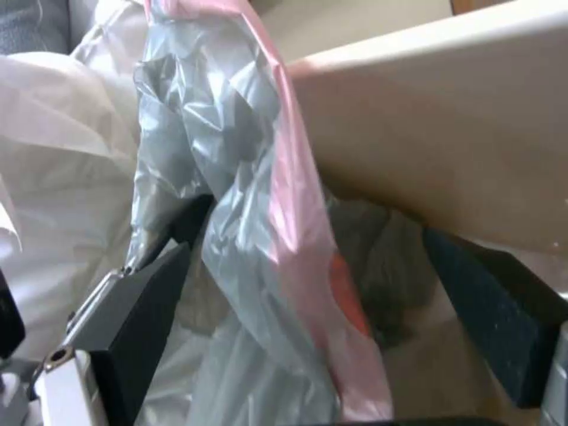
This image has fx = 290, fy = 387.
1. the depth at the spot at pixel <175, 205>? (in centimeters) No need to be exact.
approx. 18 centimeters
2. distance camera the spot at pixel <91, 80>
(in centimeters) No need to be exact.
approx. 37 centimeters
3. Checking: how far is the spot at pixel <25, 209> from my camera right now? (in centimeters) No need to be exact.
approx. 33 centimeters
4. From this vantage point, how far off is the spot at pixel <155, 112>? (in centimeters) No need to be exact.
approx. 16 centimeters
